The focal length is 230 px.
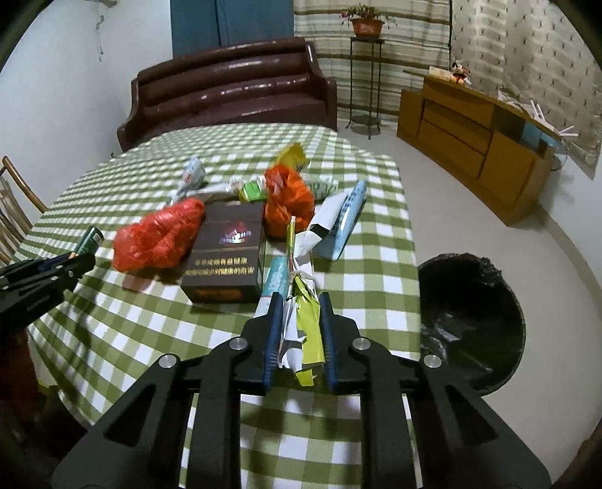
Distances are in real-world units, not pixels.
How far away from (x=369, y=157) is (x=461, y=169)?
139.8 centimetres

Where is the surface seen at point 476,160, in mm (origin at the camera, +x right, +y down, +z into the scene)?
(1079, -507, 1060)

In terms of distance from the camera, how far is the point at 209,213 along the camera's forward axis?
0.18 meters

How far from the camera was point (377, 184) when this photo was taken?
236 mm

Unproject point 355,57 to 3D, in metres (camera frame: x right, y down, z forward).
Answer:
(0.475, -1.625, 1.516)

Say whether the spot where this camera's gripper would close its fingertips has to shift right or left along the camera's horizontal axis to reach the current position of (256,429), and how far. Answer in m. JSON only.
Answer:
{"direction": "left", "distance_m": 0.025}

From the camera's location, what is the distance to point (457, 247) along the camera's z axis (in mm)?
898

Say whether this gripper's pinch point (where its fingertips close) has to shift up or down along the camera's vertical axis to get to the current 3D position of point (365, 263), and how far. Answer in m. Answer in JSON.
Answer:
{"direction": "up", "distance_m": 0.022}

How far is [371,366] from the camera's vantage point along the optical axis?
6.4 cm

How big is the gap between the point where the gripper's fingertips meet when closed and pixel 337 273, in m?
0.04

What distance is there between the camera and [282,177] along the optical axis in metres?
0.17

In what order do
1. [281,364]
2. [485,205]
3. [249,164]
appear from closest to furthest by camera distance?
[281,364], [249,164], [485,205]

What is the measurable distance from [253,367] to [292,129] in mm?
463

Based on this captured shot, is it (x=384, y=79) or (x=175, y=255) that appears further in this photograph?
(x=384, y=79)

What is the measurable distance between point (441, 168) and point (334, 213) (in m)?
1.69

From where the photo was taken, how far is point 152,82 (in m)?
1.45

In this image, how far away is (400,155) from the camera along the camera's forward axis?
5.071ft

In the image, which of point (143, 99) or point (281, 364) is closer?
point (281, 364)

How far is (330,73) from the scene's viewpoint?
70.18 inches

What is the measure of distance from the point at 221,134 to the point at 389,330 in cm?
51.1

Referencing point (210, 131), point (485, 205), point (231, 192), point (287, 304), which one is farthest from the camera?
point (485, 205)

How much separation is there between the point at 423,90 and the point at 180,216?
1825 millimetres

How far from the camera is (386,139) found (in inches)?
70.03

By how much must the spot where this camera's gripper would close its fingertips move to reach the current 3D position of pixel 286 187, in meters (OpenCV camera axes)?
(-0.012, -0.077, 0.039)

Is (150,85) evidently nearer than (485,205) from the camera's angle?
No

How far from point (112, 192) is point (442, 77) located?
200.4cm

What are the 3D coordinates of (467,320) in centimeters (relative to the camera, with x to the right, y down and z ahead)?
(27.7, 12.9, 30.0)
